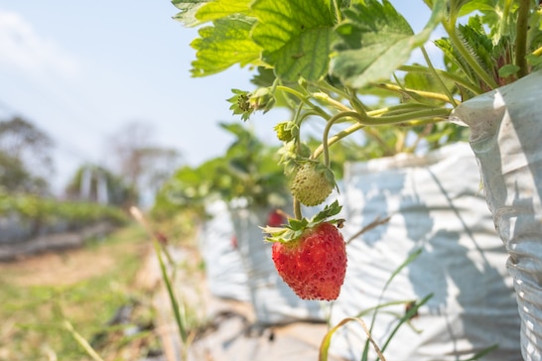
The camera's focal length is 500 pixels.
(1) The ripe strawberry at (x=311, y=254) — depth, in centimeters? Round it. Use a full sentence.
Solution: From the lens, the ripe strawberry at (x=311, y=254) is about 22cm away.
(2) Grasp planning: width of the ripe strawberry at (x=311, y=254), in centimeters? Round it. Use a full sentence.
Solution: Measured across, the ripe strawberry at (x=311, y=254) comes to 3cm.
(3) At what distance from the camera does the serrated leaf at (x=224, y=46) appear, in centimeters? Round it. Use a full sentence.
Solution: The camera sees the serrated leaf at (x=224, y=46) at a depth of 21cm.
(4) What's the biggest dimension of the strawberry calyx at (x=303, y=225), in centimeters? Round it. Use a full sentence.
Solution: The real-world length of the strawberry calyx at (x=303, y=225) comes to approximately 4cm.
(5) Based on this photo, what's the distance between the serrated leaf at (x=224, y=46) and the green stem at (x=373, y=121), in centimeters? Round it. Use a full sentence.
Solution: distance from the serrated leaf at (x=224, y=46) to the green stem at (x=373, y=121) is roughly 7cm
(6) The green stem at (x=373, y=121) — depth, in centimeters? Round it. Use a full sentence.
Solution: The distance between the lens and the green stem at (x=373, y=121) is 21cm.
